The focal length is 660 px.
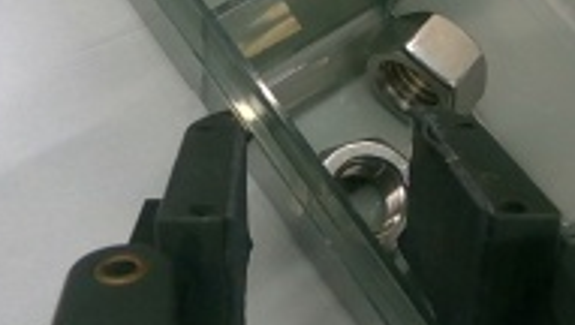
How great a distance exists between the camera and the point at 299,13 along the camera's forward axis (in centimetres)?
11.8

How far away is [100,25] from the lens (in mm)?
136

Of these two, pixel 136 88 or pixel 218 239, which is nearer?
pixel 218 239

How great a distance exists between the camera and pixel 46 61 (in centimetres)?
13.2

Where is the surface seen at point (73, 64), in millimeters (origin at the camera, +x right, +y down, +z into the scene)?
(-44, -20, 132)

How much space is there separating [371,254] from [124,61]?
7.7 centimetres

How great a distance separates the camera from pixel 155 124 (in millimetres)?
131

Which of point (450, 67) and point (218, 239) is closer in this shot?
point (218, 239)

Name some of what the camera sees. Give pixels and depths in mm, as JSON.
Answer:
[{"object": "box", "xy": [245, 109], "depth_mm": 93}]

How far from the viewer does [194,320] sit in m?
0.07

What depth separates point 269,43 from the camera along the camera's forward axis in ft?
0.40

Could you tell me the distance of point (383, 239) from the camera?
0.12 metres

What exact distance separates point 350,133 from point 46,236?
6.3 centimetres

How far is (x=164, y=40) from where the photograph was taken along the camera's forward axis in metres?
0.13

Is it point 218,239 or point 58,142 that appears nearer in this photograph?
point 218,239

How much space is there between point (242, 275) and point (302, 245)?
0.05 meters

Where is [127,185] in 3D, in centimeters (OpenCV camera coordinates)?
(-3.1, 0.4, 12.7)

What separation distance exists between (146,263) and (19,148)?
0.235 feet
